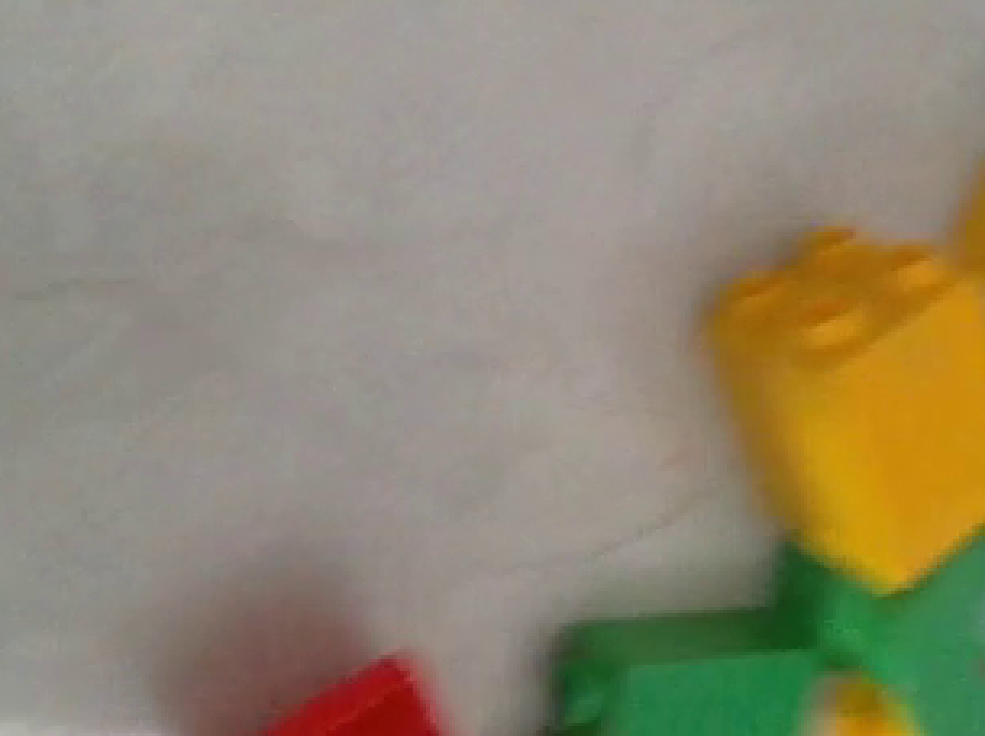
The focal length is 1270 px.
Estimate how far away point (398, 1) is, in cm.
17.0
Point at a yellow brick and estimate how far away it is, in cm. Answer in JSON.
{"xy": [863, 356], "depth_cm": 17.4}
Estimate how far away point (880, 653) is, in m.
0.191
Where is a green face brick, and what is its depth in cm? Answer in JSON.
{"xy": [676, 711], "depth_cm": 19.1}
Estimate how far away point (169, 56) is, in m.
0.158
